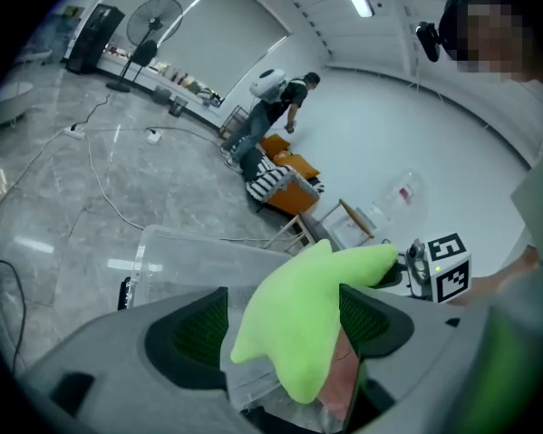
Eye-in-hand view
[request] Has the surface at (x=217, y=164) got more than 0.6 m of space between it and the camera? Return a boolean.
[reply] True
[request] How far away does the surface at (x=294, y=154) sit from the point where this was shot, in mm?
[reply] 1988 mm
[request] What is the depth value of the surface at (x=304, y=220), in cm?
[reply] 81.4 cm
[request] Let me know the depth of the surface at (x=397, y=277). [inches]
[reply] 6.2 in
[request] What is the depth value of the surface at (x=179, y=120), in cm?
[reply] 157.6 cm
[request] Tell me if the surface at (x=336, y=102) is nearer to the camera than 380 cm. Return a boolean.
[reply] True
